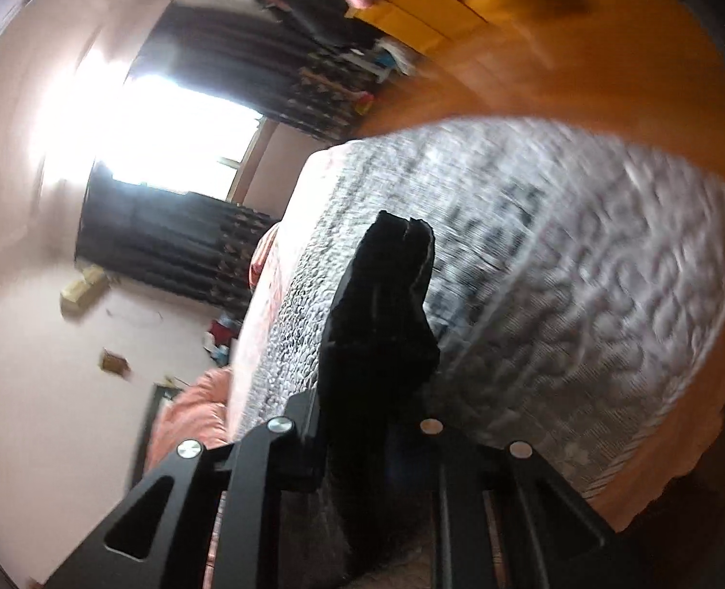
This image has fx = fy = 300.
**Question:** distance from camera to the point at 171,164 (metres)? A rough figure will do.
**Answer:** 2.6 m

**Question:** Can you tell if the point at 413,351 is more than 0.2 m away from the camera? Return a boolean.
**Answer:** False

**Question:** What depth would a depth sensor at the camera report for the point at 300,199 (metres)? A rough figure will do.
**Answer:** 1.2 m

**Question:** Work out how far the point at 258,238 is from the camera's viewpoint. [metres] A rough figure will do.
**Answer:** 3.1 m

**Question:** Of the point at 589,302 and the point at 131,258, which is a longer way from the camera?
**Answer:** The point at 131,258

